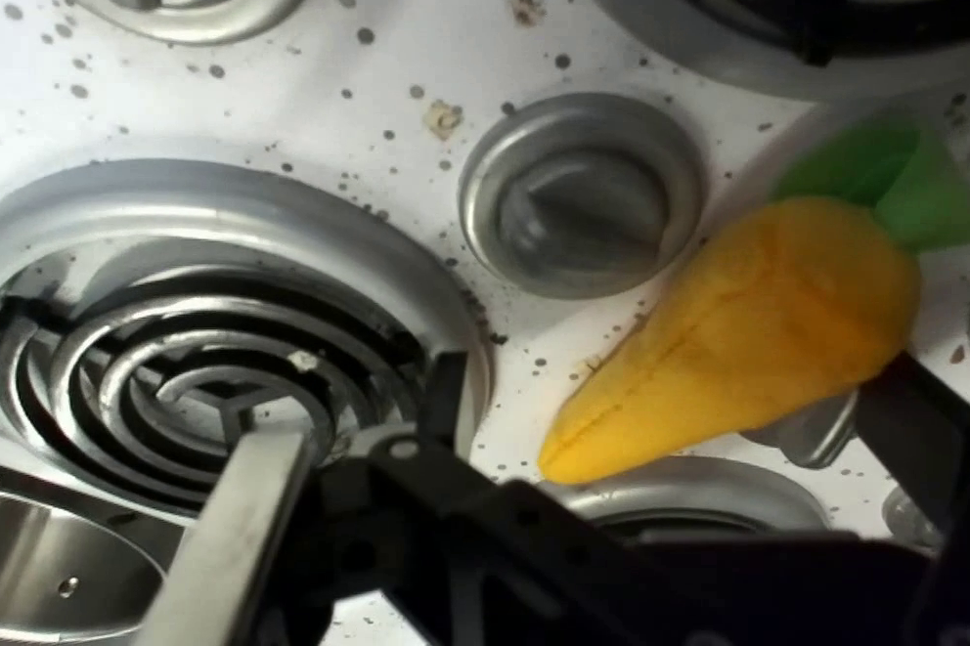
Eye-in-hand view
[request] length the carrot plush toy please
In mm, please. Just the number.
[reply] 110
[request] With the gripper opened to 20 mm, will the carrot plush toy fit between the fingers?
[reply] No
[request] How far is the silvery pot seen at (25, 568) located from the carrot plush toy seen at (751, 332)? In mm, please. Just the number.
[reply] 343
